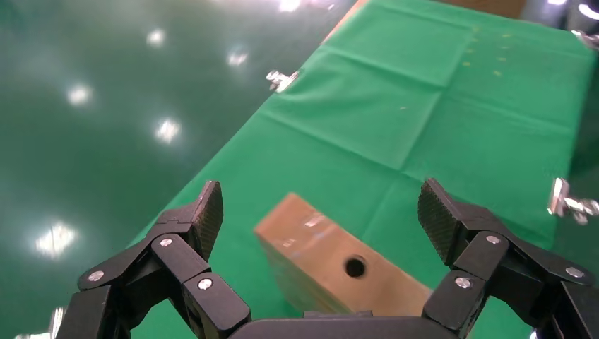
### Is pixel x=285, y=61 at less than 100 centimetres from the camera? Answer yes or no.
yes

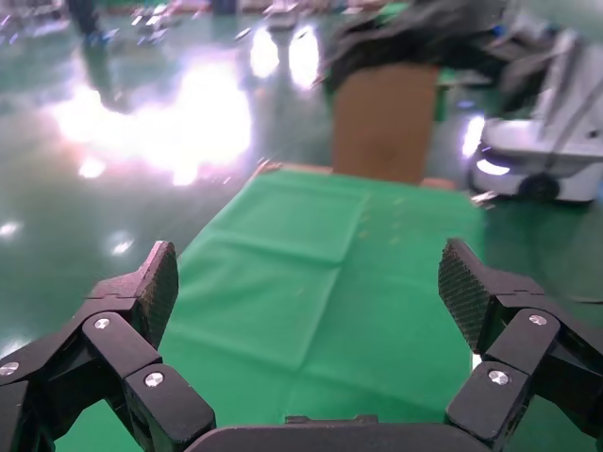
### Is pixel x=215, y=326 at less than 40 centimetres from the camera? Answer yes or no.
no

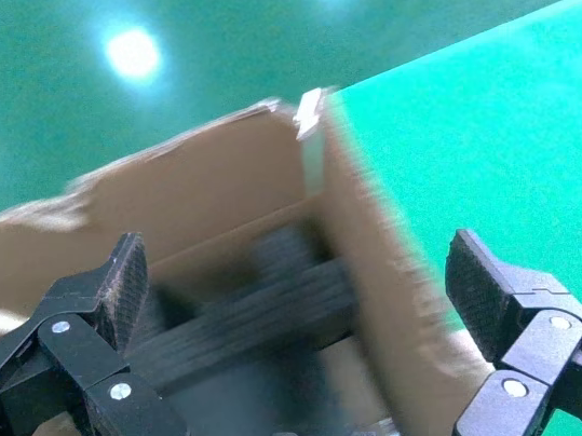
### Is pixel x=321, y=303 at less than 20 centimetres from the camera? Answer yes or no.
no

